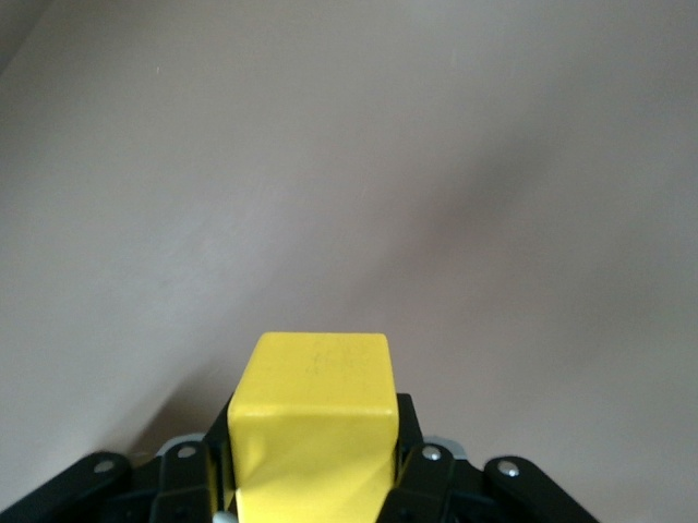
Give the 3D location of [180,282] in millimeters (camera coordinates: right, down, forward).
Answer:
(-195, 22, 480)

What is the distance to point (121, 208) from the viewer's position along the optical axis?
464 mm

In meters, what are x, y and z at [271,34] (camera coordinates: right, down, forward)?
(-0.085, -0.243, 0.444)

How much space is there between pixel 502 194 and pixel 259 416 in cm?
43.3

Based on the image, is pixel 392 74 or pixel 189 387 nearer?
pixel 392 74

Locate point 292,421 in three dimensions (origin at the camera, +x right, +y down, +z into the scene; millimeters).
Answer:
(-16, 43, 115)

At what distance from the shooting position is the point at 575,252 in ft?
1.633

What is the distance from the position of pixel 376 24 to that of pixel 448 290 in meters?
0.304

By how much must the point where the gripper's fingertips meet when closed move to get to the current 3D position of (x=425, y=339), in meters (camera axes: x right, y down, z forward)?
(0.099, 0.032, 0.342)

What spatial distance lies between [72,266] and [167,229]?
0.381 ft

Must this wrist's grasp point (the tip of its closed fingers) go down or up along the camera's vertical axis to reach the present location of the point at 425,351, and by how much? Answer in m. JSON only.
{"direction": "down", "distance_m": 0.046}

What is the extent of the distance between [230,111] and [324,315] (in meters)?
0.249

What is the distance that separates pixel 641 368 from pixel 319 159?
0.476 meters

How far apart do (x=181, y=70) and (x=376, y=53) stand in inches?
8.22

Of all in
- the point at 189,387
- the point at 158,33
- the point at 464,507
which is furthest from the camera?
the point at 189,387

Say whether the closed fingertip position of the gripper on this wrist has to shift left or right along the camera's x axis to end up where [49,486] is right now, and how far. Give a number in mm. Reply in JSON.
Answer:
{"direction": "left", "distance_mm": 62}

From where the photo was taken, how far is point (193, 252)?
0.475 m

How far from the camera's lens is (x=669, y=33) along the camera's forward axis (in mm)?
463

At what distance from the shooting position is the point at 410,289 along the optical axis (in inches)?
19.47

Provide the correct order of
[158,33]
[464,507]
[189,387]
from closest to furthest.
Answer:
[464,507] < [158,33] < [189,387]

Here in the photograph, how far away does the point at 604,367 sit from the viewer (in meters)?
0.524

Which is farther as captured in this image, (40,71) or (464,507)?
(40,71)

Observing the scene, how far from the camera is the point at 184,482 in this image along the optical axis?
10.3 cm

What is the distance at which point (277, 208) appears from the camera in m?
0.472

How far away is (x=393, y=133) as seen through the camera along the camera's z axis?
0.466 metres

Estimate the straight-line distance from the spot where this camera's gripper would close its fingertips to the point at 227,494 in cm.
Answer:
4.8
